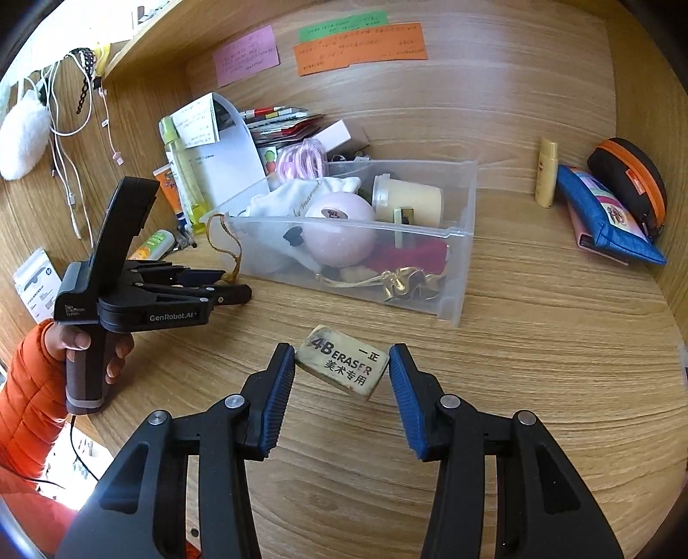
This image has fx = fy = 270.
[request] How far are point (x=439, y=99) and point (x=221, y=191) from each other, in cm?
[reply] Approximately 37.4 cm.
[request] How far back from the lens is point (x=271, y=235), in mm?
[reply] Approximately 212 mm.
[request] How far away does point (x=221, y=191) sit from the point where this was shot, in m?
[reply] Approximately 0.394 m.
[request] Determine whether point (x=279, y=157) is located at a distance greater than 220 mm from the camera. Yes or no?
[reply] Yes.
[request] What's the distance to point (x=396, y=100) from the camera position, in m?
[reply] Approximately 0.322 m.
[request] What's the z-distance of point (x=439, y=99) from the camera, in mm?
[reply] Approximately 296 mm.
